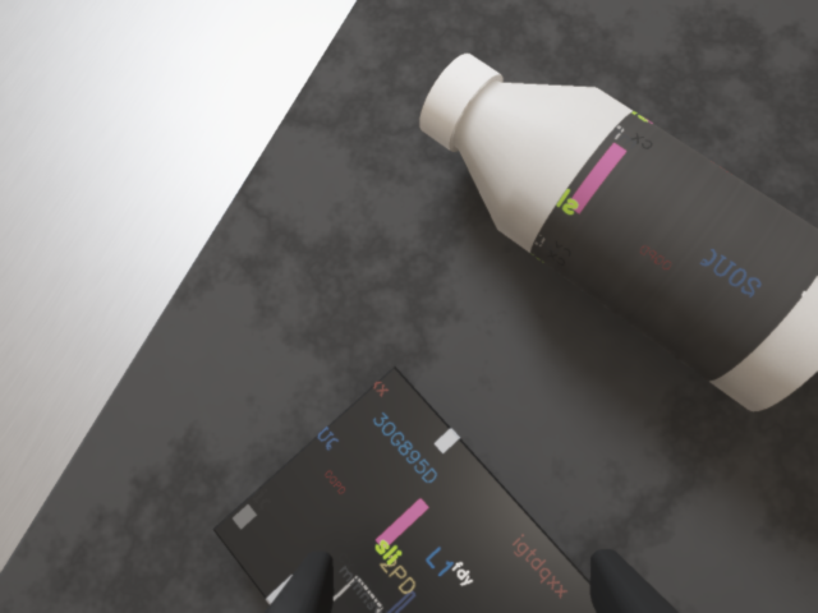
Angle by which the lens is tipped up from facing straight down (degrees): 15°
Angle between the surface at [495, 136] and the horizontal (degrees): 41°
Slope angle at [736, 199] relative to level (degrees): 23°
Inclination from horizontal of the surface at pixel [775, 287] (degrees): 13°
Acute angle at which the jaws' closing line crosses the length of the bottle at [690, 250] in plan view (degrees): 40°
